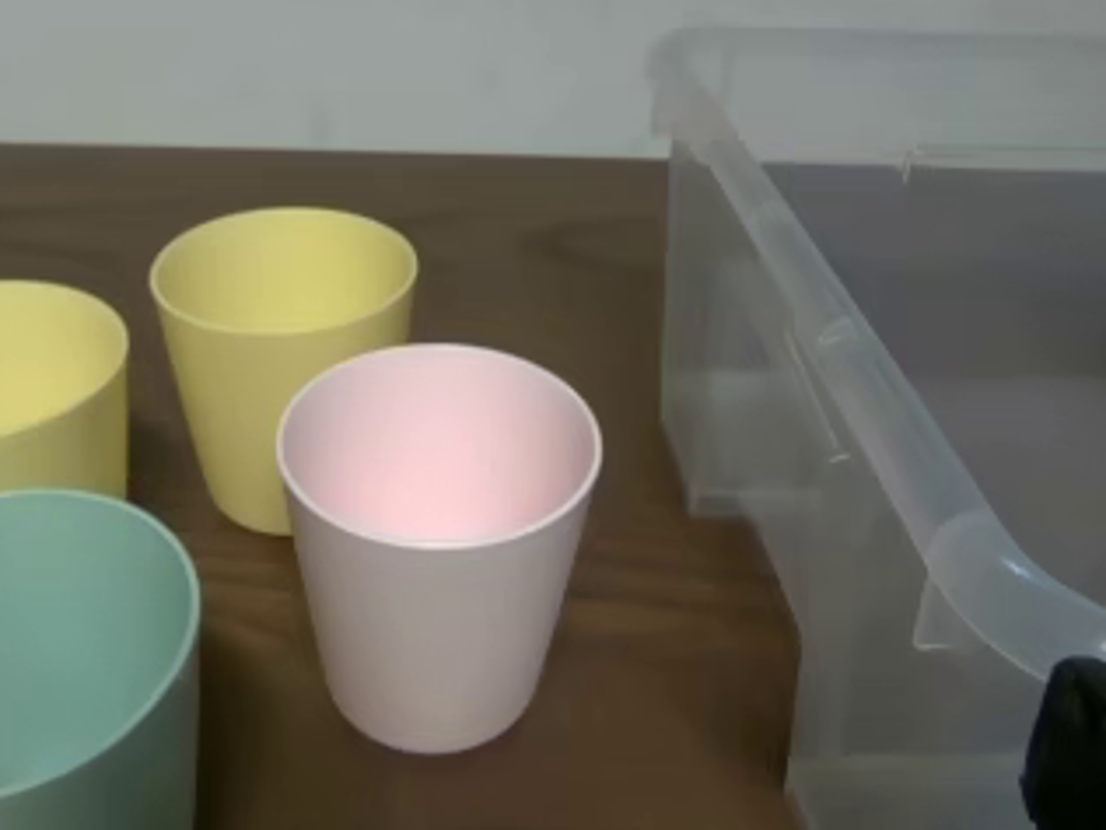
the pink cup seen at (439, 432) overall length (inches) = 3.9
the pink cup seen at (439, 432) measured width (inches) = 2.5
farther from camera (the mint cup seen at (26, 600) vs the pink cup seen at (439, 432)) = pink cup
